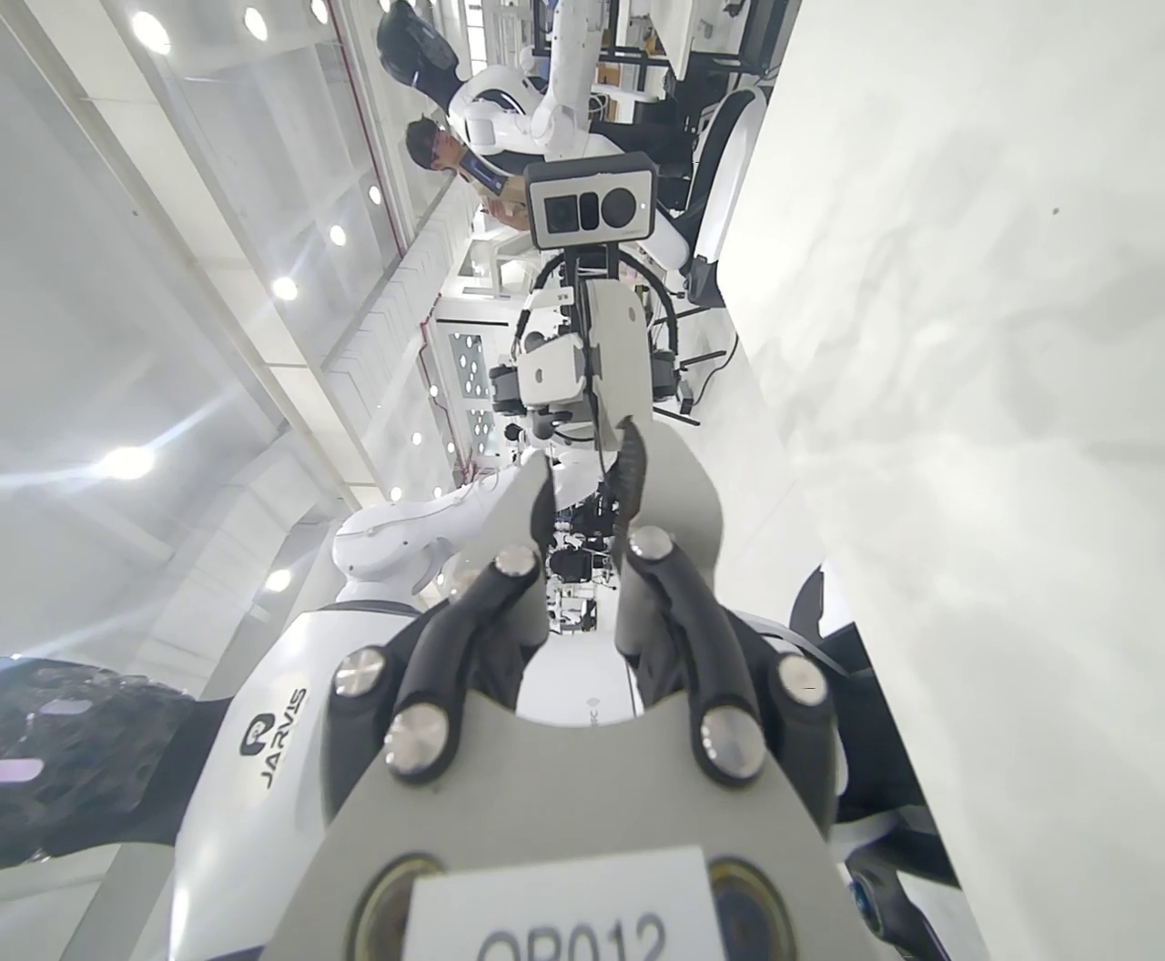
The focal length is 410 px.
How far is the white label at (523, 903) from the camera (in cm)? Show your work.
Physical size ≈ 3.2 cm
Edges: (410, 903), (712, 903)
Size in pixels = 712 − 410 = 302 px
Depth = focal length × physical size ÷ size in pixels = 410 × 3.2 ÷ 302 = 4.3 cm
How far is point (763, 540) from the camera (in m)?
1.79
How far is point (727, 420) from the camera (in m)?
2.22
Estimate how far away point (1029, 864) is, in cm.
15.1
